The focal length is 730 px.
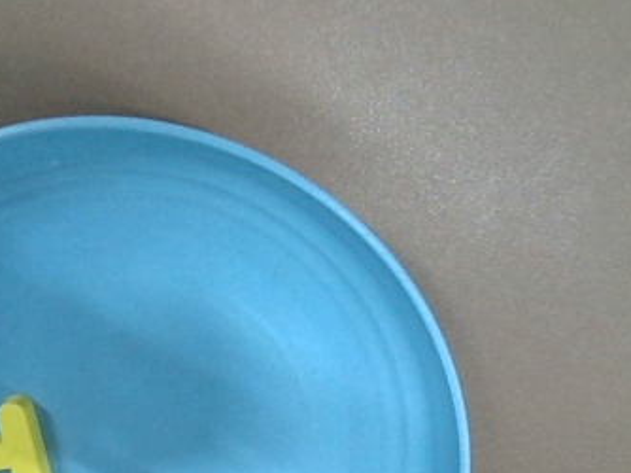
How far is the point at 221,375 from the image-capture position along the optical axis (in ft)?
0.697

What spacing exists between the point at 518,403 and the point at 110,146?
0.459 feet

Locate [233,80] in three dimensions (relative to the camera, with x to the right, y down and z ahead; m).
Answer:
(-0.023, -0.042, 0.203)

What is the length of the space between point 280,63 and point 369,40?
2.5 centimetres

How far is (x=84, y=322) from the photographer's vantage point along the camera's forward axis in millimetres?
207

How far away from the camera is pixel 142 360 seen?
0.210 meters

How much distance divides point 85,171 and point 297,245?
0.061 meters

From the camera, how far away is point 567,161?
0.697 feet

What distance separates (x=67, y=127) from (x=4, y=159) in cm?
2.2

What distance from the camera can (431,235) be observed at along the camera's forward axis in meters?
0.213

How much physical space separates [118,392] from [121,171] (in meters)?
0.066

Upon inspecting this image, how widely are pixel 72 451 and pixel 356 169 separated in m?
0.119

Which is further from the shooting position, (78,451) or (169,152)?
(78,451)

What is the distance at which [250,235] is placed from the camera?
0.672 ft

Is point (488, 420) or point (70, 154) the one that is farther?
point (488, 420)

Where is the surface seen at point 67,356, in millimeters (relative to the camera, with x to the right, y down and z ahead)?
(-73, 35, 208)

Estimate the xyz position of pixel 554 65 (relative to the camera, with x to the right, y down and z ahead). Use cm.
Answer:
(6.5, -4.6, 20.9)

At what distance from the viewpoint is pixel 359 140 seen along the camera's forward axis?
208 millimetres

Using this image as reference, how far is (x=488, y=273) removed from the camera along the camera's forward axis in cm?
21.6

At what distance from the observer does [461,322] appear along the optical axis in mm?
217
